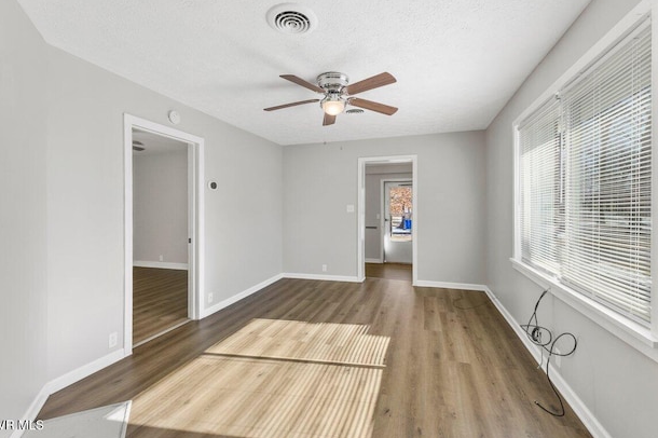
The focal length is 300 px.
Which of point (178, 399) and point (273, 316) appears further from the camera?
point (273, 316)

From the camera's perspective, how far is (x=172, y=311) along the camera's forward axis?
393 centimetres

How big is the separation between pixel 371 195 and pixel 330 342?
204 inches

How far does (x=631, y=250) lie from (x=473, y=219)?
343 centimetres

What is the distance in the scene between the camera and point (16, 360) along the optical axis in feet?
5.67

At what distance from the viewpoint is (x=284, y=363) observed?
261 centimetres

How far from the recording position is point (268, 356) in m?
2.72

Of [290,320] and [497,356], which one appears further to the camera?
[290,320]

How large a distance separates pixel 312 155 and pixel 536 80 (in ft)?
12.1

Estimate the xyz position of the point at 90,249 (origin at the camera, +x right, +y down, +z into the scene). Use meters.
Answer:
(-1.93, 0.25, 2.41)

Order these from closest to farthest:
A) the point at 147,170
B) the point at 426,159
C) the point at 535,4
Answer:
the point at 535,4 → the point at 426,159 → the point at 147,170

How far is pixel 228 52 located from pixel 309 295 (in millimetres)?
3469

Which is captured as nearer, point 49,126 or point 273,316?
point 49,126

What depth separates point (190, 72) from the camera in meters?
2.61

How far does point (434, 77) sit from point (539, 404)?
2.68 metres

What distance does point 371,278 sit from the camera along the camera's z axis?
5738 millimetres

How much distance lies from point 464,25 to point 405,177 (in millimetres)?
5835

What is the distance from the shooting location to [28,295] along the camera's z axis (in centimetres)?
187

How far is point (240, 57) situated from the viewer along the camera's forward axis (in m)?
2.35

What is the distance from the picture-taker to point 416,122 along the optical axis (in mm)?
4202

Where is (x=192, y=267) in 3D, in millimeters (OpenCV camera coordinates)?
(-1654, 580, 3617)

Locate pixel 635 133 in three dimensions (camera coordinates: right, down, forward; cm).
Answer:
(148, -41, 141)

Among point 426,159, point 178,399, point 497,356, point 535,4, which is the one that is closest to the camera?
point 535,4
